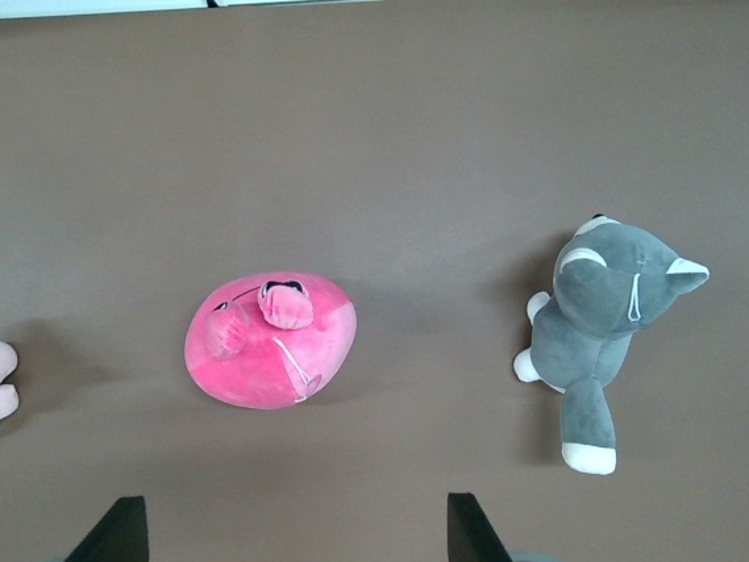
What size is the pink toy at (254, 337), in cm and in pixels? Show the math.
Physical size ≈ 16.8 cm
Edges: (190, 328), (348, 350)
Size in pixels = √((348 − 190)² + (350 − 328)²) = 160 px
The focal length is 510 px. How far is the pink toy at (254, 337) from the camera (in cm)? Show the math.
Depth = focal length × physical size ÷ size in pixels = 510 × 16.8 ÷ 160 = 53.5 cm
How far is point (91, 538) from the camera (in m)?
0.12
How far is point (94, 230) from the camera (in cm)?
64.4
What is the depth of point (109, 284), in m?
0.64
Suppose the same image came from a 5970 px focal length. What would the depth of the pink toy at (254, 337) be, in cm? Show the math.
Depth = focal length × physical size ÷ size in pixels = 5970 × 16.8 ÷ 160 = 626.9 cm
